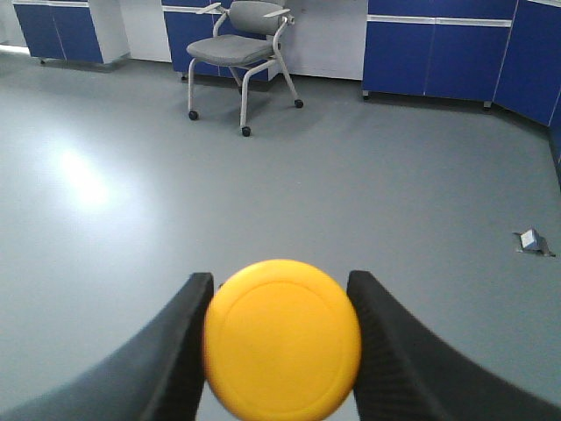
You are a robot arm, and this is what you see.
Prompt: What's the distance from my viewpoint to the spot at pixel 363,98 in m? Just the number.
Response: 2.96

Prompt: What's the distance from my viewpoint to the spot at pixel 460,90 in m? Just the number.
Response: 2.69

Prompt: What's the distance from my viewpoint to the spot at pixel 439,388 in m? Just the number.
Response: 0.07

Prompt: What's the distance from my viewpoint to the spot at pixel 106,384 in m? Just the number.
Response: 0.07

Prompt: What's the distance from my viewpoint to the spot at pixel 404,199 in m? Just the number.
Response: 1.94

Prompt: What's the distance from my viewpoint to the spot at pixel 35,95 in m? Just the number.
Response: 3.22

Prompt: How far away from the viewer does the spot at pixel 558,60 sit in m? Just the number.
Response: 2.20

